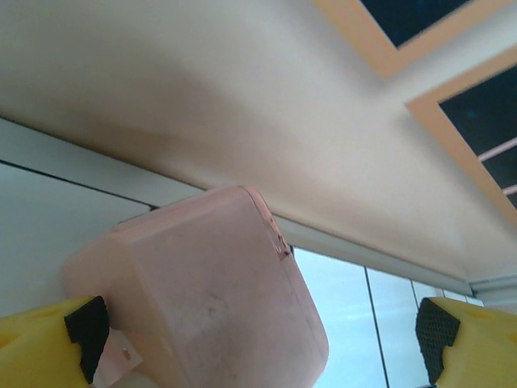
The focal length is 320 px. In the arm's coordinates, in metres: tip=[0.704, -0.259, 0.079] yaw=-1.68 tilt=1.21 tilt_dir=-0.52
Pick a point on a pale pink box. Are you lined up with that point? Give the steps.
Pale pink box: at (211, 292)
Spot straight below the gripper: (255, 313)
Error right in the picture ≈ -0.017 m
Error up in the picture ≈ 0.003 m
Picture right, in the arm's axes = (cos(yaw), sin(yaw)) = (cos(-1.68), sin(-1.68)) = (-0.109, -0.994)
Picture up, in the arm's axes = (-sin(yaw), cos(yaw)) = (0.994, -0.109)
Move = error right · picture right + error up · picture up = -0.017 · (-0.109, -0.994) + 0.003 · (0.994, -0.109) = (0.005, 0.017) m
Target = tip + move = (0.704, -0.259) + (0.005, 0.017) = (0.709, -0.242) m
Distance to move = √(0.005² + 0.017²) = 0.018 m
Lined up (within 0.02 m)? 0.018 < 0.02, so yes
